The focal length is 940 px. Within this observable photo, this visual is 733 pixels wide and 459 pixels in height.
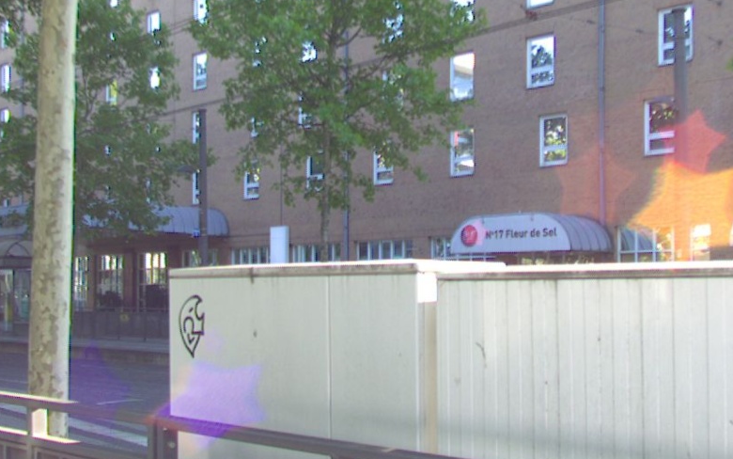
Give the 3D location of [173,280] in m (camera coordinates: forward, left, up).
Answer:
(3.06, 0.64, -0.16)

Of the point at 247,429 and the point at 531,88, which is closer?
the point at 247,429

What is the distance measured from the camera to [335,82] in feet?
74.2

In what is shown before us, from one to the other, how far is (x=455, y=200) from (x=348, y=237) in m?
5.55

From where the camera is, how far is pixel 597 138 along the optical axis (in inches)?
1242

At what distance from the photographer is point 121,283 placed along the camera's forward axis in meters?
50.0

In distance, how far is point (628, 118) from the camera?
101ft

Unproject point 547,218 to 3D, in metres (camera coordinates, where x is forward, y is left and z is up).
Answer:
(29.43, -5.61, 0.31)

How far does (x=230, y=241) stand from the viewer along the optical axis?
43865mm

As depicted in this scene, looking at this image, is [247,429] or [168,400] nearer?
[247,429]

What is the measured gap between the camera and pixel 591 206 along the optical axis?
104ft

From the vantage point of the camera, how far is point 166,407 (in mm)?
13377

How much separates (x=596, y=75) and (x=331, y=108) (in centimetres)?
1529

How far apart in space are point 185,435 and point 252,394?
15.4 feet

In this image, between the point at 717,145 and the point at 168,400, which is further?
the point at 717,145

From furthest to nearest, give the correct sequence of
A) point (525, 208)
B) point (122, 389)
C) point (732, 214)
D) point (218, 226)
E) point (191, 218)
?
point (218, 226), point (525, 208), point (732, 214), point (191, 218), point (122, 389)

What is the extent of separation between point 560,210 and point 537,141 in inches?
100

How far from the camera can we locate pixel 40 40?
4242 mm

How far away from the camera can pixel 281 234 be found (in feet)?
135

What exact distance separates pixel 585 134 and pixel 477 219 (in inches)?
184

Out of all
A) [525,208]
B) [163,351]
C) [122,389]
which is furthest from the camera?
[525,208]

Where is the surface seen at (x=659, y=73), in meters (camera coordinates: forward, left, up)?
(30.29, -9.23, 4.75)

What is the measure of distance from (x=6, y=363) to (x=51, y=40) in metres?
21.2
